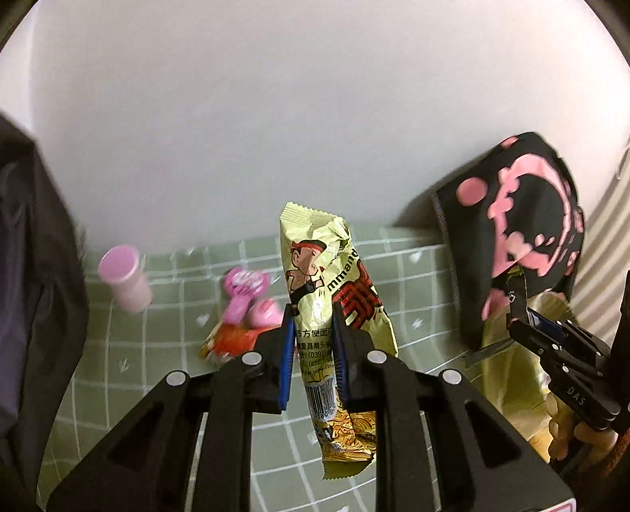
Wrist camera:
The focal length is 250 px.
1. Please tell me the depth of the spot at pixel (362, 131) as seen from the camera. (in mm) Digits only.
230
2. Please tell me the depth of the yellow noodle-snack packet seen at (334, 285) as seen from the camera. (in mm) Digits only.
124
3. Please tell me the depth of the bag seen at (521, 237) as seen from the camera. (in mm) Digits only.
294
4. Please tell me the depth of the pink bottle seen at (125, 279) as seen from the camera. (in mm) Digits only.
197
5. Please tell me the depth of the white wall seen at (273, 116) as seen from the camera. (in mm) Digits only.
197
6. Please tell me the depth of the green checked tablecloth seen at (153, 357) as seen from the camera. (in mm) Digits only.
214
